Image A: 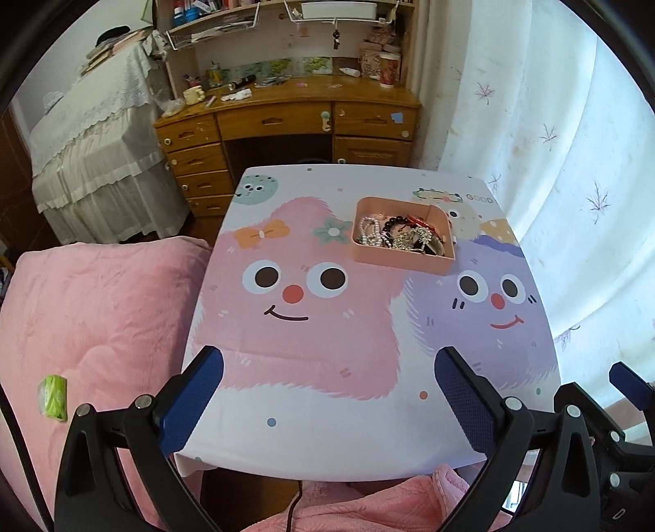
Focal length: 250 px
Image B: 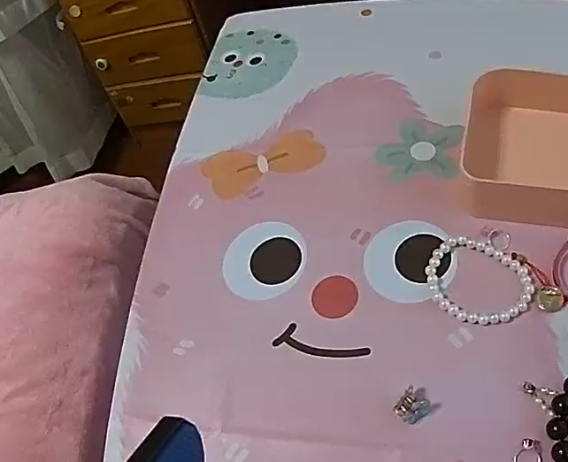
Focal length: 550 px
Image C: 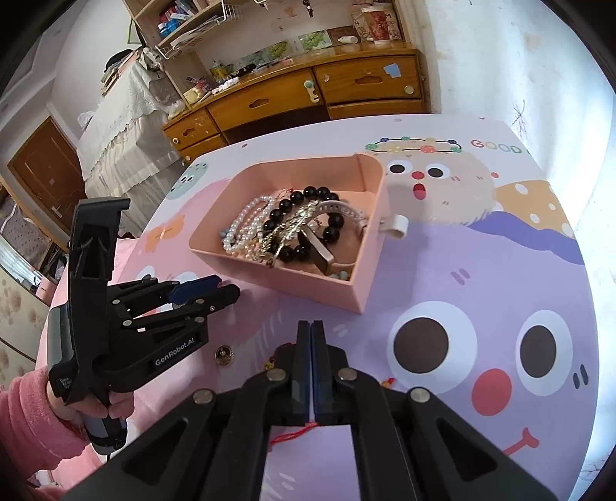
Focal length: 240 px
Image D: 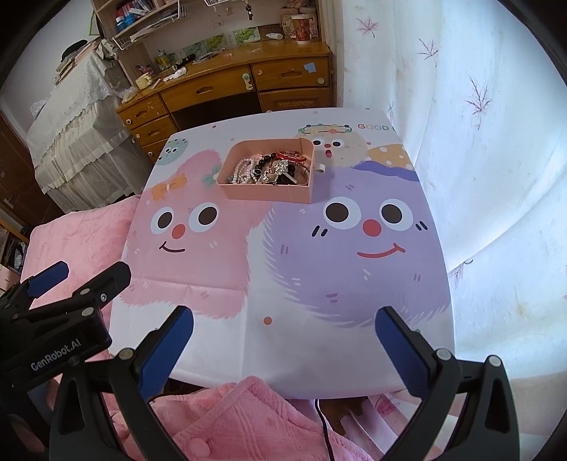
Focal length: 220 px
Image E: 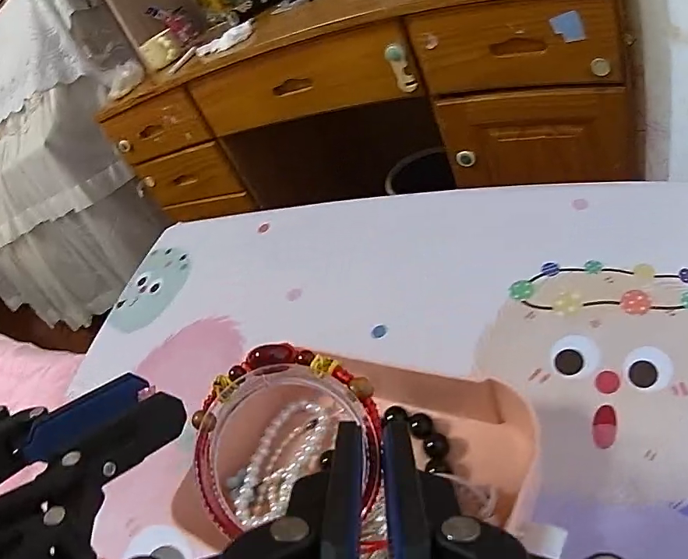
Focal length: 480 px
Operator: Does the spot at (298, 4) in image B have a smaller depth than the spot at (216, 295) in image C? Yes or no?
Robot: No.
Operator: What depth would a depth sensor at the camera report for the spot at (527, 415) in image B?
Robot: 30.7 cm.
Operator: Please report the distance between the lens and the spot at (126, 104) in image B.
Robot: 141.8 cm.
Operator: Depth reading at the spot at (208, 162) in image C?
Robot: 44.3 cm.
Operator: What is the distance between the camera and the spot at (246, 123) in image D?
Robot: 53.0 cm.
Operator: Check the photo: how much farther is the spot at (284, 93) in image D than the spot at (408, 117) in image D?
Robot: 47.7 cm.
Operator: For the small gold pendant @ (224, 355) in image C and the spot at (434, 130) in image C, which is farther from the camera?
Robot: The spot at (434, 130) in image C.
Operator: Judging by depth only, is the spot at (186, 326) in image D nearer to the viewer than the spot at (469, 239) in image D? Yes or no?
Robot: Yes.
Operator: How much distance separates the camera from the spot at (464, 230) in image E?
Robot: 35.8 cm.
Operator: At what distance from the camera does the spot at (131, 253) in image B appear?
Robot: 70.0 cm.
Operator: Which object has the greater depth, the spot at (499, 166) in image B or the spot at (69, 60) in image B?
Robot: The spot at (69, 60) in image B.
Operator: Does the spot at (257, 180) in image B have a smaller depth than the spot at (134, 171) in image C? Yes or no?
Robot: Yes.
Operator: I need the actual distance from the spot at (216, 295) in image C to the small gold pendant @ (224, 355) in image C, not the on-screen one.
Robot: 5.4 cm.
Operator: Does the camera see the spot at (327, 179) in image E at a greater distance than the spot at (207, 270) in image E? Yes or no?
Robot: Yes.
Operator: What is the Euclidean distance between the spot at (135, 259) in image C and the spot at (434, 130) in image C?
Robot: 53.9 cm.
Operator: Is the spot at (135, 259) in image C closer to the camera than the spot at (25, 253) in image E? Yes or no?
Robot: Yes.
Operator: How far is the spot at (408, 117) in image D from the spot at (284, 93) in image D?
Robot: 69.6 cm.
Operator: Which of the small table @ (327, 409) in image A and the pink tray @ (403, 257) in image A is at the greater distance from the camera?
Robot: The pink tray.
